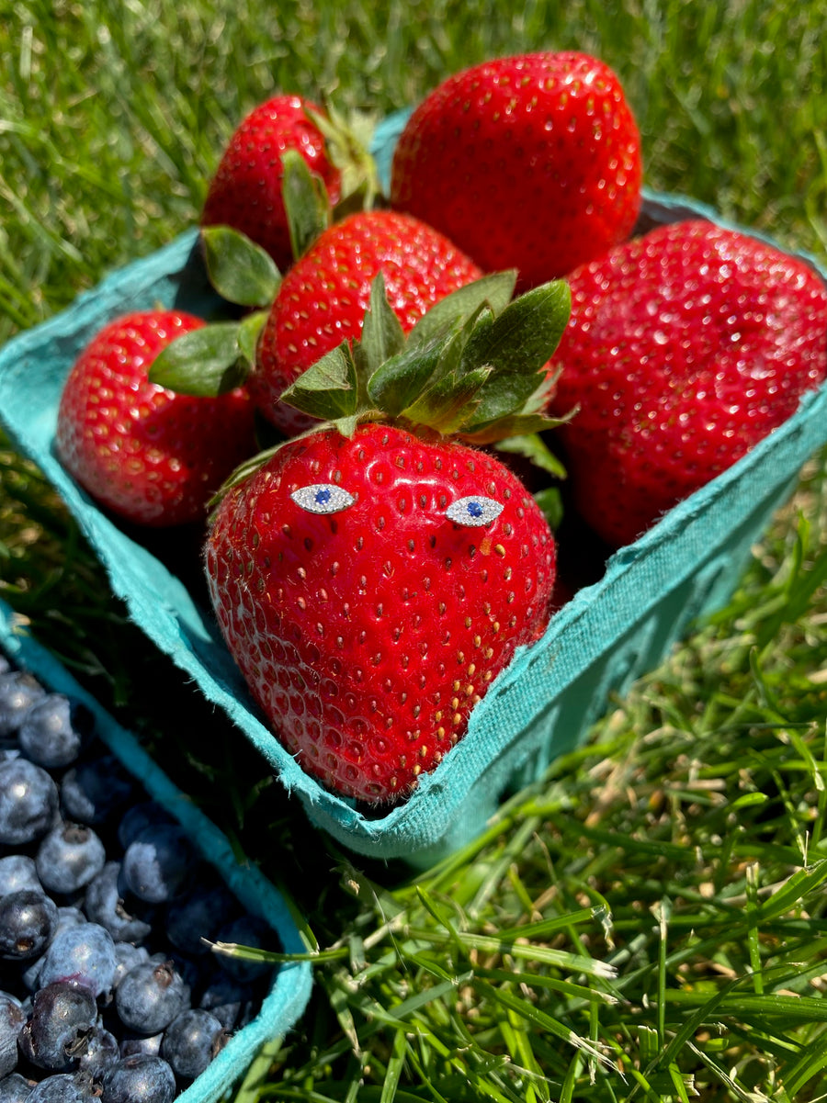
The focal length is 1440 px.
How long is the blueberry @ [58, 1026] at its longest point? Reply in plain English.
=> Maybe 13 millimeters.
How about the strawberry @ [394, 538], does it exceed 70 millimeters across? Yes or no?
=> no
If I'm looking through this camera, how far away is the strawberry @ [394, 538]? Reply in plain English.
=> Estimated at 191 millimeters.
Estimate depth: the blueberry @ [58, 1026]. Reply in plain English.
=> Maybe 207 millimeters.
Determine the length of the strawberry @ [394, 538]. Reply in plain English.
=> Approximately 72 millimeters.
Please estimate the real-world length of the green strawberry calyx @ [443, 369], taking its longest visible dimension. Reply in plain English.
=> About 52 millimeters.
